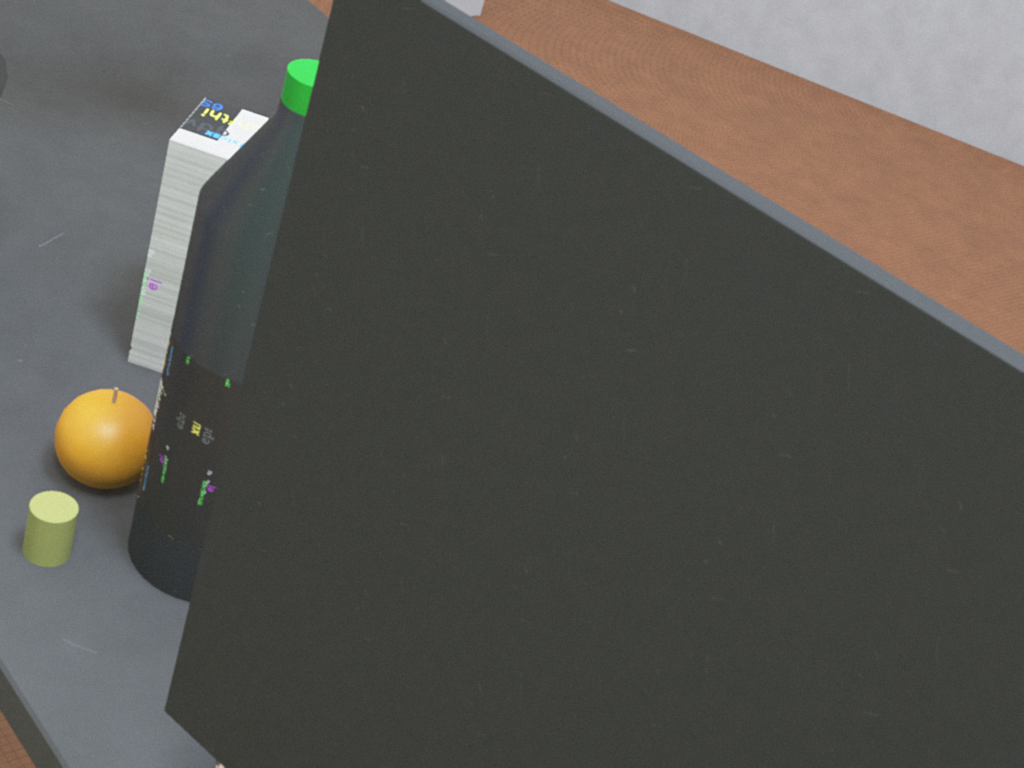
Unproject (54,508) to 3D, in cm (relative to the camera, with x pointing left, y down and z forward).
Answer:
(25.1, 6.8, 91.0)

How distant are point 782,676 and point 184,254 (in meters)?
0.629

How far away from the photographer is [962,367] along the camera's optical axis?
440 mm

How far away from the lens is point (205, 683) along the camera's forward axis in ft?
2.293

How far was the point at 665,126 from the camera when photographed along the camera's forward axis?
12.408ft

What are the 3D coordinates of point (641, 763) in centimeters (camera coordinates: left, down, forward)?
(-4.3, 12.7, 55.6)

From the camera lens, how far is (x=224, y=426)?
859mm

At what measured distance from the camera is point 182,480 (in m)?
0.885

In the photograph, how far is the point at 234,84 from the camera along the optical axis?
145.8 centimetres

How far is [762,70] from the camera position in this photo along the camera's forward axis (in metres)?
4.243

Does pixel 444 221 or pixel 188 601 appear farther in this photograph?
pixel 188 601

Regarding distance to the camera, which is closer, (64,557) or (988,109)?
(64,557)

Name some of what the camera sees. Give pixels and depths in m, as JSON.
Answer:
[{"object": "cylinder", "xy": [50, 528], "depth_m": 0.903}]

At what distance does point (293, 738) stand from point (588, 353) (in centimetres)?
24.5

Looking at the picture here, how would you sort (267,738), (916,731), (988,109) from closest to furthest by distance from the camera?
(916,731) < (267,738) < (988,109)

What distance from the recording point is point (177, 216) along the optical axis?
1026mm

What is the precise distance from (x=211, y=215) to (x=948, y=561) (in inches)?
18.12

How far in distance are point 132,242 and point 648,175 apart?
792mm
